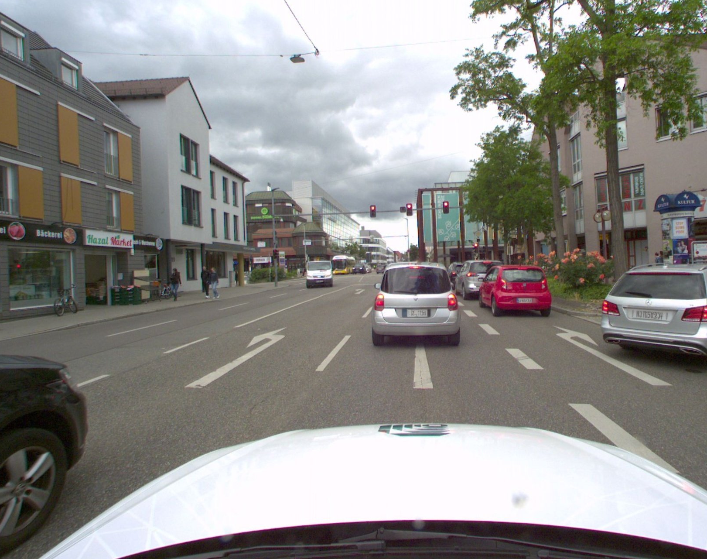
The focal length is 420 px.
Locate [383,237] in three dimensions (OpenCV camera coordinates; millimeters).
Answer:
(4911, -6455, 65941)

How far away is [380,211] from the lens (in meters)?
35.6

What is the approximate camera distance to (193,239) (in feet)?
93.1

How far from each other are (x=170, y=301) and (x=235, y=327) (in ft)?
46.4

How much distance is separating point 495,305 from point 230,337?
23.0 ft

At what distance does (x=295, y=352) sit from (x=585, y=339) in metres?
5.52

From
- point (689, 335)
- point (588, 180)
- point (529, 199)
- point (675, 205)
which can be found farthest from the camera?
point (588, 180)

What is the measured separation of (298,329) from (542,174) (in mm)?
19686

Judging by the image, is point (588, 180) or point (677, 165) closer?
point (677, 165)

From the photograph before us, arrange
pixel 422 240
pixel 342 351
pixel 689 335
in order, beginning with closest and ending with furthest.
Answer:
1. pixel 689 335
2. pixel 342 351
3. pixel 422 240

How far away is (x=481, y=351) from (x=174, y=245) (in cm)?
2836

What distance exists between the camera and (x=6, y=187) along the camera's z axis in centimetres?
1621

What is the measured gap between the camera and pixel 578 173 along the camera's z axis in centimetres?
2992

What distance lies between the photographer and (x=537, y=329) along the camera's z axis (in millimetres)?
9069

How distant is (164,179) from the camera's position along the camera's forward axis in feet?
84.3

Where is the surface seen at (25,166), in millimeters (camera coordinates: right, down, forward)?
(-11627, -4037, 16750)

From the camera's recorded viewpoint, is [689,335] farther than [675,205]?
No

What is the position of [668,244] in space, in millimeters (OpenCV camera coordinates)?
(13350, -1446, 16335)

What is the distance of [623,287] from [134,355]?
8.20 meters

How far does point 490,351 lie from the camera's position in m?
7.02

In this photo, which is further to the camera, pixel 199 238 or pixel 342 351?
pixel 199 238

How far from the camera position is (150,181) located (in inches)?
1017

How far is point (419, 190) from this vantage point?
64436 millimetres
